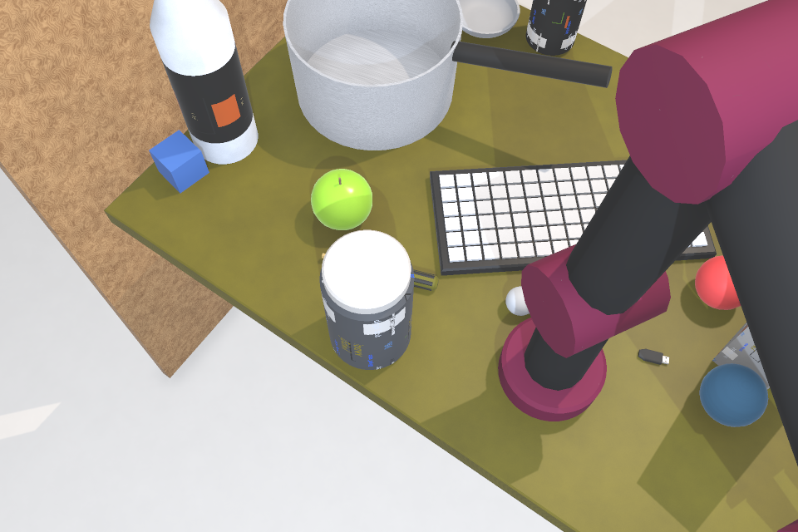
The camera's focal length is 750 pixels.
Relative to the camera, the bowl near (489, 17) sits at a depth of 987 mm.
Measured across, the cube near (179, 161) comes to 49 mm.
